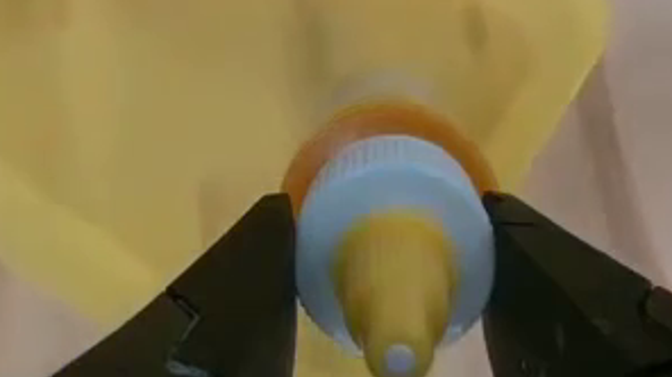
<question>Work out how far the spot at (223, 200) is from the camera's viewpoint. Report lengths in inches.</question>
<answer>Approximately 12.4 in.</answer>
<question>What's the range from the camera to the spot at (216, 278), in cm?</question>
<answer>Approximately 7.9 cm.</answer>
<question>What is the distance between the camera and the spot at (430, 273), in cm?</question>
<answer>Approximately 9.0 cm.</answer>
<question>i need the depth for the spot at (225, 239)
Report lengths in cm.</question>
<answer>Approximately 9.0 cm.</answer>
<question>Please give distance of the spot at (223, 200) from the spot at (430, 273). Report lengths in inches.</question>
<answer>Approximately 9.1 in.</answer>
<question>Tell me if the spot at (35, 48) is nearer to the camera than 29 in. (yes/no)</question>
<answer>Yes.</answer>
